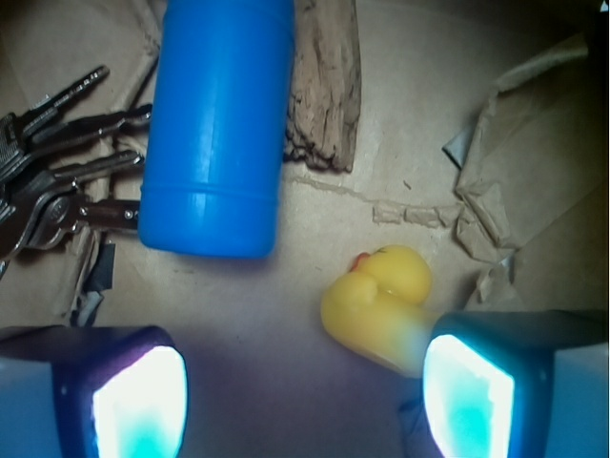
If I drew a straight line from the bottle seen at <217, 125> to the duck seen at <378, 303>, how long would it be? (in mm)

The bottle seen at <217, 125> and the duck seen at <378, 303> are 56 mm apart.

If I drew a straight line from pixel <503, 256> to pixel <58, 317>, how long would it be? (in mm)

Pixel <503, 256> and pixel <58, 317> are 132 mm apart.

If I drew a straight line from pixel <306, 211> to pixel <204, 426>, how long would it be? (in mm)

Pixel <306, 211> and pixel <204, 426> are 69 mm apart.

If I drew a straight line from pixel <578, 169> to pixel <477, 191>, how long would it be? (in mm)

Pixel <578, 169> and pixel <477, 191> are 37 mm apart.

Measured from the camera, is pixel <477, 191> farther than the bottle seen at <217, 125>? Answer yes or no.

yes

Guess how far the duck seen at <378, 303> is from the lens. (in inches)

The duck seen at <378, 303> sits 3.0 in from the camera.

